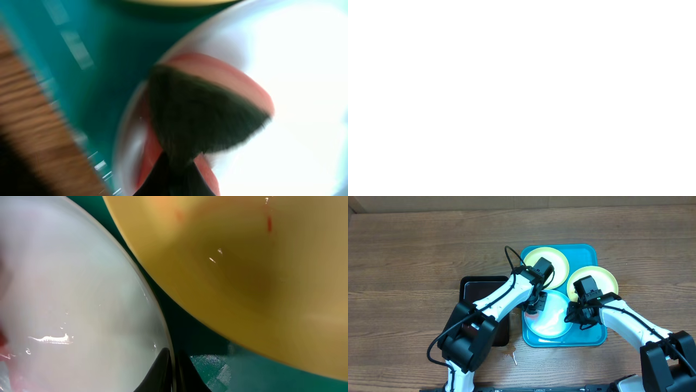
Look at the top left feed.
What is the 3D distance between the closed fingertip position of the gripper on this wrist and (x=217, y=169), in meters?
0.048

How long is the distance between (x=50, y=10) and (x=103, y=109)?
54 mm

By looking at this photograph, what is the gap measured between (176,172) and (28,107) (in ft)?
0.312

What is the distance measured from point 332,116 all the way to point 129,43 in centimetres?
13.4

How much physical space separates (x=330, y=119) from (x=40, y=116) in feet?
0.597

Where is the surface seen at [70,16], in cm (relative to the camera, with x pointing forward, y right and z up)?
(8.4, -5.0, 3.9)

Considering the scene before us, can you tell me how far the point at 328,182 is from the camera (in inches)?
5.20

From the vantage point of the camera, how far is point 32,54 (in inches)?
3.54

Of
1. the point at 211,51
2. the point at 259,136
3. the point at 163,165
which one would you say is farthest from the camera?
the point at 259,136

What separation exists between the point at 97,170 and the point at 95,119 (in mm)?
41

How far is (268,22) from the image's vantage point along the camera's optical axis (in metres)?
0.090

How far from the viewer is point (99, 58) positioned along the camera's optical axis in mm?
91

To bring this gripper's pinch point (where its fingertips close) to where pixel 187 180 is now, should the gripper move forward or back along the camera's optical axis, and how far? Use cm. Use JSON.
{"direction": "back", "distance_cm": 3.2}

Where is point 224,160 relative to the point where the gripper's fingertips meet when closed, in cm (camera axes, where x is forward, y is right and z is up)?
(2.9, 3.6, -1.0)

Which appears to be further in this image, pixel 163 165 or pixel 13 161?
pixel 13 161

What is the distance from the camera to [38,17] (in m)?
0.083

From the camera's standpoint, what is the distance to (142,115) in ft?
0.338

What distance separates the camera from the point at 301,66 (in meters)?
0.100

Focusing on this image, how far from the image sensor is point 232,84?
3.93 inches

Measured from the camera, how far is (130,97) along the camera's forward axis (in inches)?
3.95

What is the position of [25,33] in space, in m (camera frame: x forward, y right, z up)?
(0.086, -0.073, 0.032)

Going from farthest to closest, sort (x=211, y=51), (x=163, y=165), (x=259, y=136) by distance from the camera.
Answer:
(x=259, y=136), (x=211, y=51), (x=163, y=165)

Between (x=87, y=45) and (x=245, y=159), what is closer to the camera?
(x=87, y=45)

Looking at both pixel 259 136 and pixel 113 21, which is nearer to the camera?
pixel 113 21

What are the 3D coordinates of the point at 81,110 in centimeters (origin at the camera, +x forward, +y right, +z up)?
(10.3, -5.5, -0.7)

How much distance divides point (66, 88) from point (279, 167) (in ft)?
0.489

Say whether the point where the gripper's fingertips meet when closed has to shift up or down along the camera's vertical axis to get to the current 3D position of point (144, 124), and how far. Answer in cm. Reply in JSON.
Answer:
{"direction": "up", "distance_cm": 1.8}
